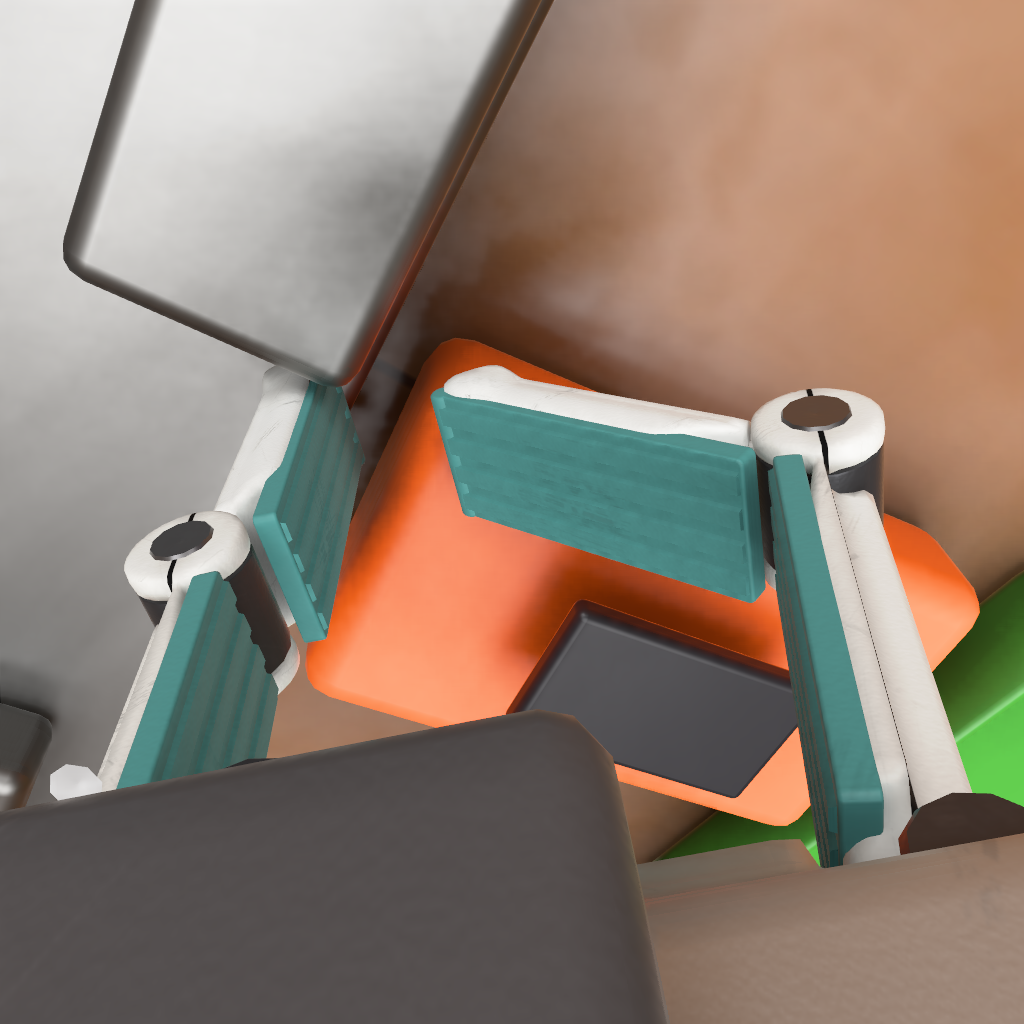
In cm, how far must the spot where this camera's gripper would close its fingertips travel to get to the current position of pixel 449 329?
3.1

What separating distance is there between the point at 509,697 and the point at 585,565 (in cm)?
3.7

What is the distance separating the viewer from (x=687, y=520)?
13.3cm

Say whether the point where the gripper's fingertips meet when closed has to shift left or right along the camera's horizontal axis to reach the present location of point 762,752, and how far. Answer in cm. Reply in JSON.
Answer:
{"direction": "right", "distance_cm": 6.0}

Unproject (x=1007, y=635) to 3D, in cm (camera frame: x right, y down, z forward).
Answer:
(11.9, 3.0, 22.8)

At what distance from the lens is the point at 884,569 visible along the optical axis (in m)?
0.108

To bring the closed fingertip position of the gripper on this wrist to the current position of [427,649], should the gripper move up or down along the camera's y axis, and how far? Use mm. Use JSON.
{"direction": "down", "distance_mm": 44}

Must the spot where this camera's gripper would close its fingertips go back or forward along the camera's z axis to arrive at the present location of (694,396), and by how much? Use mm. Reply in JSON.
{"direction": "forward", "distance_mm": 33}

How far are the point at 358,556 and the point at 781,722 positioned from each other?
90mm

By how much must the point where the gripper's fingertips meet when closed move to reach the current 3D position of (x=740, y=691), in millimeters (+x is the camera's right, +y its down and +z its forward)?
(53, 50, 11)

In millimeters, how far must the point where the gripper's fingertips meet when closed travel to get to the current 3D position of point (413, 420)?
10

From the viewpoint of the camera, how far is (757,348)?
0.200 m

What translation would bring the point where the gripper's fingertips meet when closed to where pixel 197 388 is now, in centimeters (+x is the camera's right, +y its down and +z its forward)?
(-5.3, -0.9, 1.6)

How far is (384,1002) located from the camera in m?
0.028

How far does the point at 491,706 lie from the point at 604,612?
4.4cm

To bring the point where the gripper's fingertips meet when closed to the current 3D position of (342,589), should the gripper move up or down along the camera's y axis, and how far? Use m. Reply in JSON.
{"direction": "down", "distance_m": 0.031}

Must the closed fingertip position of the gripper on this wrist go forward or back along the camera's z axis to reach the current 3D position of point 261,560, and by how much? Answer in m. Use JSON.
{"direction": "back", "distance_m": 0.028}

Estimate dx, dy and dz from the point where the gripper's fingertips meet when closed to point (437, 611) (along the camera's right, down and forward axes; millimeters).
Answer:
(-6, 36, 17)

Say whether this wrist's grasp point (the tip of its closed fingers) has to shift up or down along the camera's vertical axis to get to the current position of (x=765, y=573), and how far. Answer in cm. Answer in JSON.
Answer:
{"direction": "down", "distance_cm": 2.5}

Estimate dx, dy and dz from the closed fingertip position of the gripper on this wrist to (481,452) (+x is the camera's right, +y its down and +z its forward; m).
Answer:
(0.004, 0.006, -0.017)
